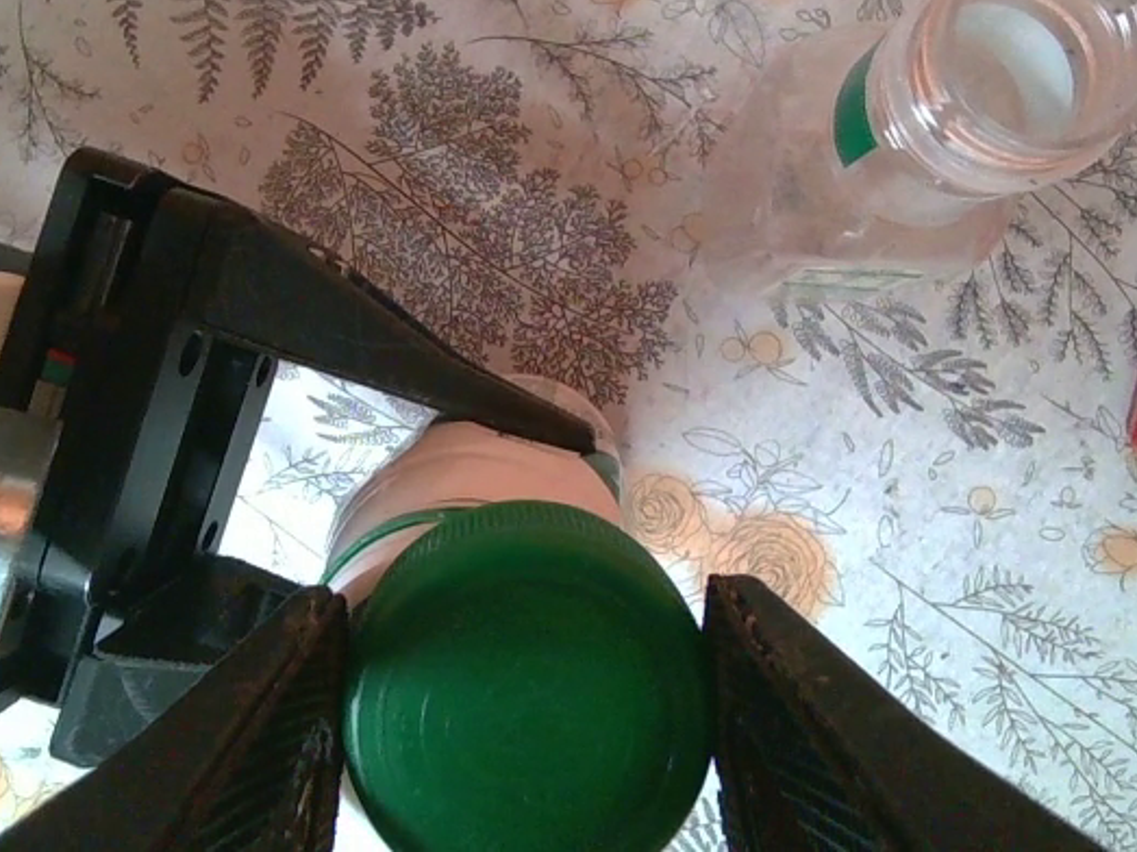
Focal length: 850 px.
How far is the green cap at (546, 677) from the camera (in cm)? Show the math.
Physical size ≈ 3.7 cm
Edges: (351, 677), (705, 677)
Size in pixels = 705 - 351 = 354 px
Distance from the camera = focal length · physical size / size in pixels = 850 · 3.7 / 354 = 8.9 cm
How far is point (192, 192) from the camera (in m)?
0.147
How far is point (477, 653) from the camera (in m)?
0.088
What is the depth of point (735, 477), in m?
0.291
